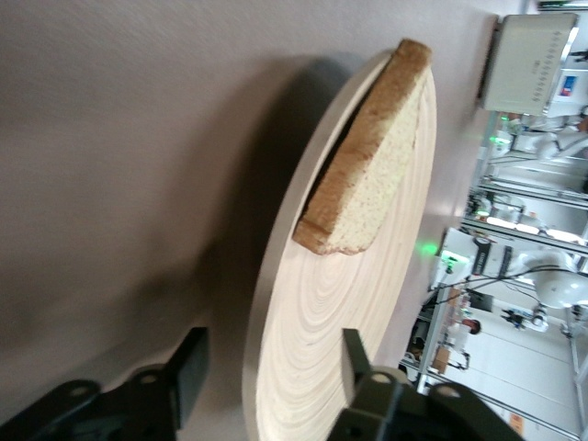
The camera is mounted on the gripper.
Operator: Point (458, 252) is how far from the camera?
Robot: around 46.6 inches
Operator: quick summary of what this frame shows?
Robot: A gripper's black fingers are near a round, pale wooden board with a piece of bread on it, with robot arms and lab equipment in the background.
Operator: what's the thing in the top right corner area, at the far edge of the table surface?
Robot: It's a pale, boxy object with rounded corners and a row of small dark markings on its face.
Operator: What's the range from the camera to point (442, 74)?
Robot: around 21.4 inches
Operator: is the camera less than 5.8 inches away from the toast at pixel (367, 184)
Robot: no
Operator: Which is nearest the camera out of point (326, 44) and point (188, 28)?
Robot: point (188, 28)
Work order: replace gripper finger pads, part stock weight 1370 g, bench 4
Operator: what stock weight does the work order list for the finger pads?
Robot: The work order lists 1370 g.
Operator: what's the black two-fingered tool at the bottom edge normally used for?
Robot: gripping and picking up objects
